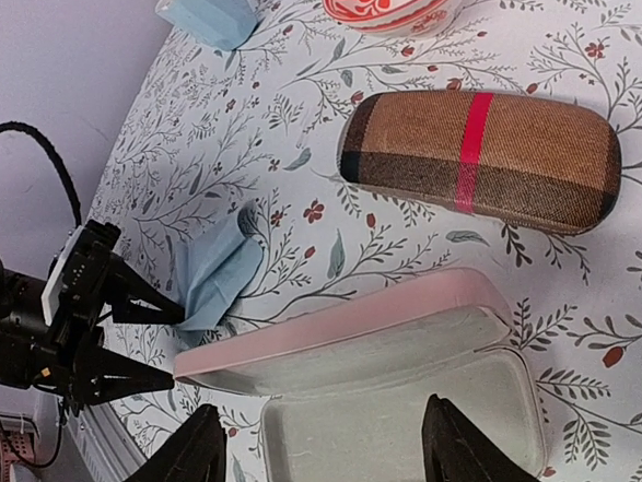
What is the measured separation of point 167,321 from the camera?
31.2 centimetres

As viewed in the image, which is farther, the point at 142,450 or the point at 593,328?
the point at 142,450

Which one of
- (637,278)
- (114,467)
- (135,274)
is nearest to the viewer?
(637,278)

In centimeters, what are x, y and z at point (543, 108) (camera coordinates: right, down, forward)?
(10.1, -5.9, 14.1)

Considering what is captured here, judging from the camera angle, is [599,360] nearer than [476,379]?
Yes

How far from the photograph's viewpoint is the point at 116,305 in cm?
30.1

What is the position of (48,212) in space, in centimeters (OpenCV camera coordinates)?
(-54.9, -5.4, 61.4)

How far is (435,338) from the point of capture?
0.14 m

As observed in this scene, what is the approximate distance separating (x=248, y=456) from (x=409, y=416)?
0.423ft

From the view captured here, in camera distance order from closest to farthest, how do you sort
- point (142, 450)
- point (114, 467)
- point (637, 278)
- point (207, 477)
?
point (207, 477)
point (637, 278)
point (142, 450)
point (114, 467)

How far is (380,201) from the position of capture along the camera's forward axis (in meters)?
0.23

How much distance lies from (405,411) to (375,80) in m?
0.23

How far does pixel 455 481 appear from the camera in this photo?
0.07 m

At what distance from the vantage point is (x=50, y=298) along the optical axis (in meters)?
0.22

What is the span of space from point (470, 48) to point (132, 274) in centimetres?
31.8

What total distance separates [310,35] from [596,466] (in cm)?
39.8

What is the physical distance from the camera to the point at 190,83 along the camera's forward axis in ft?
1.56

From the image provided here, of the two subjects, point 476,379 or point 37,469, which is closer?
point 476,379

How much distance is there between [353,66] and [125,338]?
1.247ft

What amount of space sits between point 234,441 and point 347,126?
23.4 cm

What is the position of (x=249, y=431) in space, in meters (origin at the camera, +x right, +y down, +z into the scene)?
(-0.050, 0.136, 0.240)

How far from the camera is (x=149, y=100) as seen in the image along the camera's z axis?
0.58 meters

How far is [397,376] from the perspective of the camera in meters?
0.19
